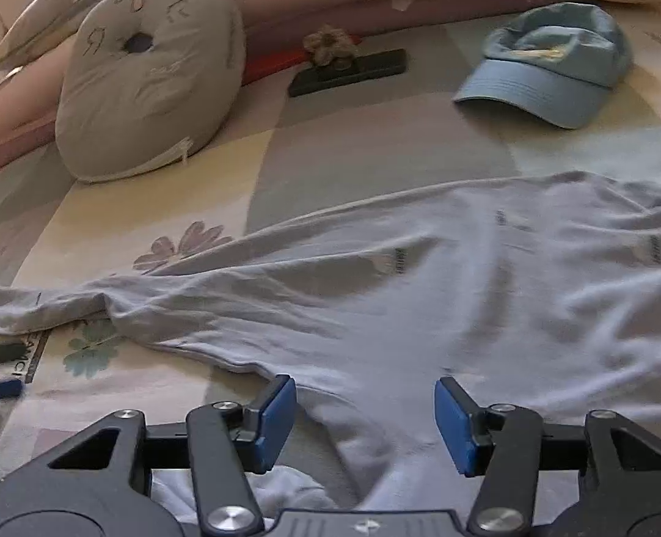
Tell me the distance from the viewpoint to the grey round cushion @ (x=150, y=87). Give it in m. Return JSON. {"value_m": 0.525}
Which is farther from the spot the photo was taken from, the blue cap @ (x=554, y=64) or the point at (x=540, y=220)? Return JSON. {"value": "blue cap @ (x=554, y=64)"}
Guess how far the point at (x=11, y=309) is from the lens. Give it in m. Return JSON. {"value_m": 0.433}
Can you tell how far the point at (x=253, y=115) is from the camera (m)? Return JSON. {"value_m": 0.568}
what is distance between the blue cap @ (x=554, y=64) and the point at (x=175, y=239)
Give it in m. Return JSON. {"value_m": 0.419}
Distance of the point at (x=175, y=239) from the lens (m)? Return JSON. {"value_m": 0.426}
Farther one, the point at (x=93, y=100) or the point at (x=480, y=66)? Return JSON. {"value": "point at (x=93, y=100)"}
